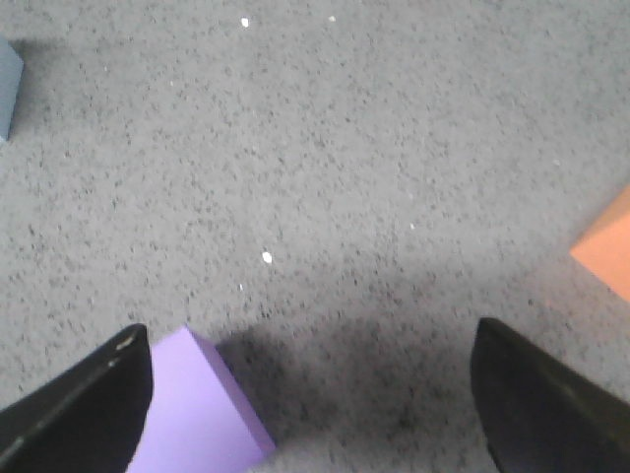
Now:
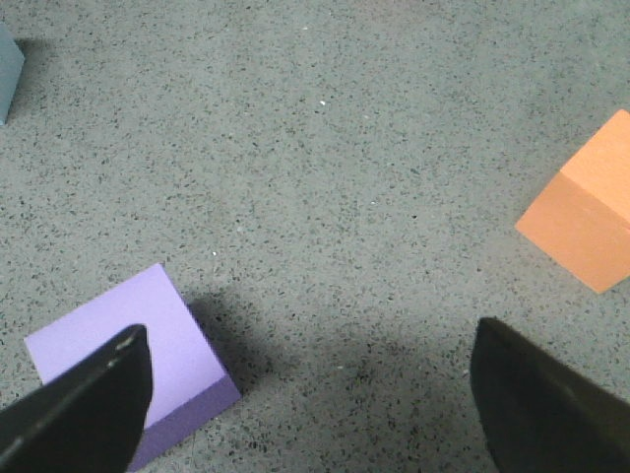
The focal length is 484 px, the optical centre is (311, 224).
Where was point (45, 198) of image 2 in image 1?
[56, 227]
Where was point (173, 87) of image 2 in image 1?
[189, 93]
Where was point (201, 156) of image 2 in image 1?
[222, 175]
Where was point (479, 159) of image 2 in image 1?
[530, 173]
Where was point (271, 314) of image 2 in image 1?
[304, 355]
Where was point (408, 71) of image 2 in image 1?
[448, 68]
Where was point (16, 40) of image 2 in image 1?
[12, 41]
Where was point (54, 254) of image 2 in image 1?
[70, 290]
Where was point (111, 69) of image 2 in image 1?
[120, 73]
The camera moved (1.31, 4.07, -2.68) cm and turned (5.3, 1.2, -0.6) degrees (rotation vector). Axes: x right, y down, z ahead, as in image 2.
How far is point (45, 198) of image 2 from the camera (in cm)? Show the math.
Same point in image 1: (56, 227)
Lens distortion: small
Without the rotation = (56, 227) rotated by (-5.3, -1.2, 0.6) degrees = (41, 269)
Parallax in y = 269 − 198 = 71 px
Pixels from centre = 269 − 224 = 45 px
Depth = (focal length × move down − pixels from centre × move ahead) ÷ parallax = (484 × 4.07 − 45 × (-2.68)) ÷ 71 = (1969.88 − (-120.6)) ÷ 71 = 2090.48 ÷ 71 = 29.4 cm
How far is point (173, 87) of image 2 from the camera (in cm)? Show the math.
Same point in image 1: (189, 93)
Lens distortion: small
Without the rotation = (189, 93) rotated by (-5.3, -1.2, 0.6) degrees = (182, 138)
Parallax in y = 138 − 87 = 51 px
Pixels from centre = 138 − 224 = -86 px
Depth = (focal length × move down − pixels from centre × move ahead) ÷ parallax = (484 × 4.07 − (-86) × (-2.68)) ÷ 51 = (1969.88 − 230.48) ÷ 51 = 1739.4 ÷ 51 = 34.1 cm
